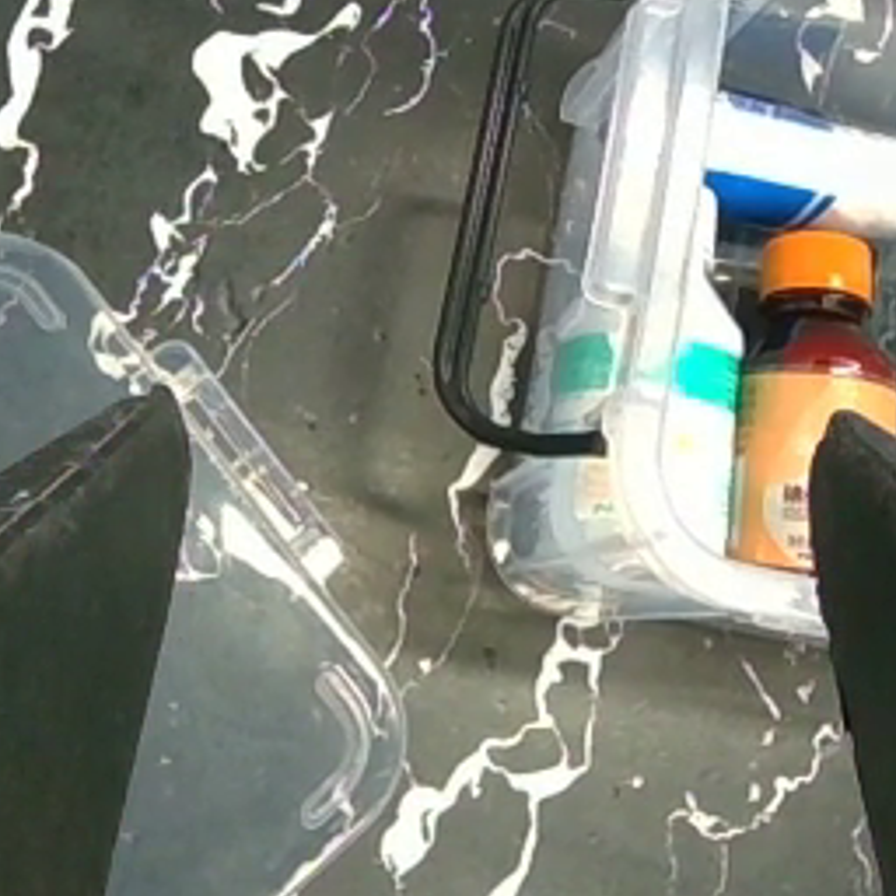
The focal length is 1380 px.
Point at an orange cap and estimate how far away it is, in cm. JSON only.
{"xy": [831, 260], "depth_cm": 35.6}
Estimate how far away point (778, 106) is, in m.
0.374
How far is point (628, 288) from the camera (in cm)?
25.6
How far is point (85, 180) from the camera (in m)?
0.350
